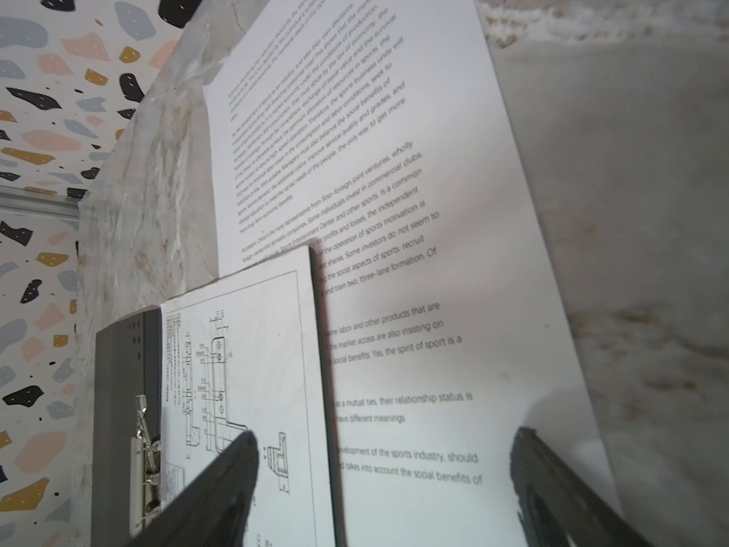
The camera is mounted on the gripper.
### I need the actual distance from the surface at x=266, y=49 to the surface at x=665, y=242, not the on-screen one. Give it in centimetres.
approx 23 centimetres

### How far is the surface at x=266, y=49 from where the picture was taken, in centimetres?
I'd say 21 centimetres.

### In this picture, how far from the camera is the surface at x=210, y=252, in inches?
Around 10 inches.

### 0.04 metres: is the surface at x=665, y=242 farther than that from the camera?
yes

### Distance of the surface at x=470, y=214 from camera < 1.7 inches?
no

